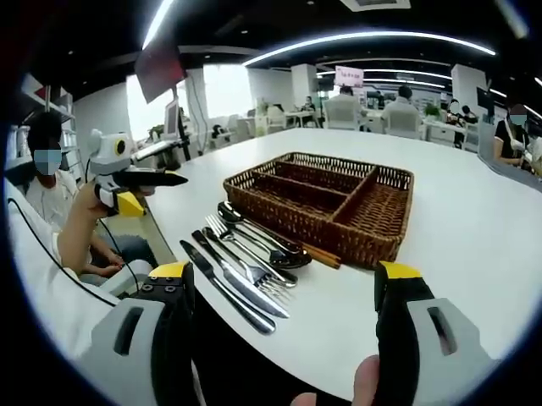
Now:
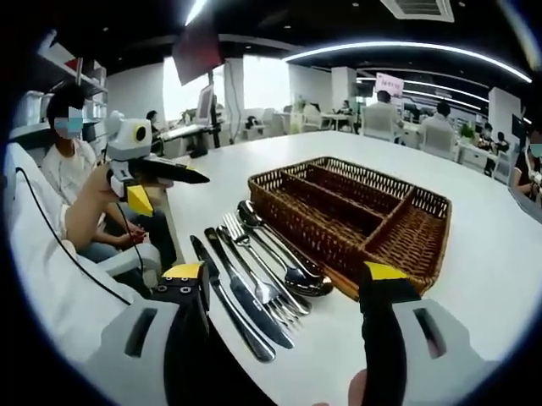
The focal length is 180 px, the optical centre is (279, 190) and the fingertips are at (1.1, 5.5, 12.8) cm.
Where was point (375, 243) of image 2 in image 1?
[344, 217]
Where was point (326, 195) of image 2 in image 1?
[295, 185]
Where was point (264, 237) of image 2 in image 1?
[246, 229]
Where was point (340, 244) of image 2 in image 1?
[312, 222]
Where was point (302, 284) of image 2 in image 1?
[285, 261]
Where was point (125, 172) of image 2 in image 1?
[112, 183]
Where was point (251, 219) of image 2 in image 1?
[231, 216]
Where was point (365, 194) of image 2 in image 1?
[331, 180]
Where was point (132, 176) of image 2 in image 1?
[119, 185]
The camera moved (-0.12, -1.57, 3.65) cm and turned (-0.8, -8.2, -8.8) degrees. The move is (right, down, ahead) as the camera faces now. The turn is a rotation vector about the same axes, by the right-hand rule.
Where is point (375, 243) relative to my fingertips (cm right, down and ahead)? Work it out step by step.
In image 1: (344, 217)
Lens distortion: too large to triangulate
Estimated depth ≈ 21.5 cm
Right of the camera ≈ 13.2 cm
Down from the camera ≈ 7.3 cm
Offset = (right, down, depth) − fingertips = (13.2, 7.3, 21.5) − (1.1, 5.5, 12.8) = (12.1, 1.8, 8.7) cm
If I closed now, would that point be between the fingertips? no
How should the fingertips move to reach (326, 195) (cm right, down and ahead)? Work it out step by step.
In image 1: (295, 185)
Lens distortion: small
Corrected for the turn = (295, 185) rotated by (0.8, 8.2, 8.8) degrees = (322, 187)
Disparity in y = 187 − 195 = -8 px, too small to triangulate
Estimated depth ≈ 30.9 cm
Right of the camera = (x − centre x) × depth ÷ focal length = (326 − 279) × 30.9 ÷ 180 = 8.1 cm
Down from the camera = (y − centre y) × depth ÷ focal length = (195 − 190) × 30.9 ÷ 180 = 0.9 cm
Offset = (right, down, depth) − fingertips = (8.1, 0.9, 30.9) − (1.1, 5.5, 12.8) = (7.0, -4.6, 18.1) cm
If I closed now, would that point be between the fingertips? no
